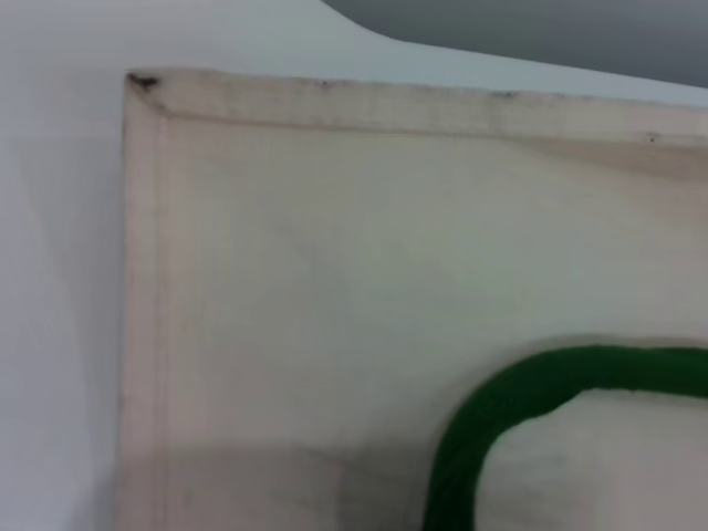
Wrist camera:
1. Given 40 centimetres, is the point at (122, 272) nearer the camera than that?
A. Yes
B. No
A.
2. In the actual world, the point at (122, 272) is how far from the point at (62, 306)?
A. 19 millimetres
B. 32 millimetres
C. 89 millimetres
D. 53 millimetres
A.
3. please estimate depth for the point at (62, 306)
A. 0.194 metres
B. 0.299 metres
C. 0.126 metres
A.
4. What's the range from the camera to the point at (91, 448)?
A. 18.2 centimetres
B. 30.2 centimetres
A.
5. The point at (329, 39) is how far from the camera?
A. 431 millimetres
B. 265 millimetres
B.
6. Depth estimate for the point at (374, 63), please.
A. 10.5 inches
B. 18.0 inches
A.
